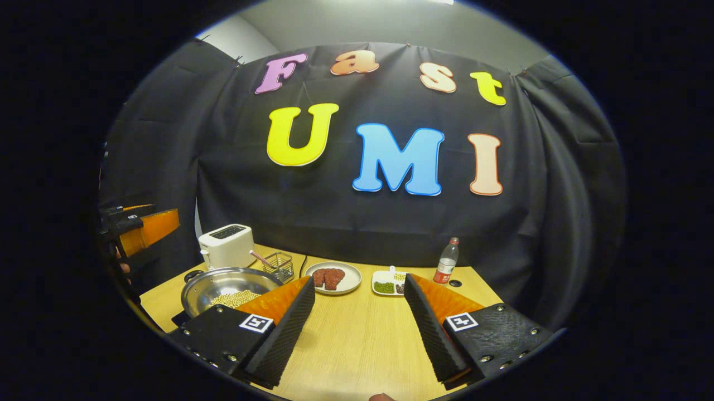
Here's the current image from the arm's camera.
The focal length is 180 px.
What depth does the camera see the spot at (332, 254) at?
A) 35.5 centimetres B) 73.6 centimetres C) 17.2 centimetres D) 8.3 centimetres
B
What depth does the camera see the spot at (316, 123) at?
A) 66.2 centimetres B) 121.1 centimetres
A
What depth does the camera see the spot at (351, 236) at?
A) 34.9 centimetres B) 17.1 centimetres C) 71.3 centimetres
C
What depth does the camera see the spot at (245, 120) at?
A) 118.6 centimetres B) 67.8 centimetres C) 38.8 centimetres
B
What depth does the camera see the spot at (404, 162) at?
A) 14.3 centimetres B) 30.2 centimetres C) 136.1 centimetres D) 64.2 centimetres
D
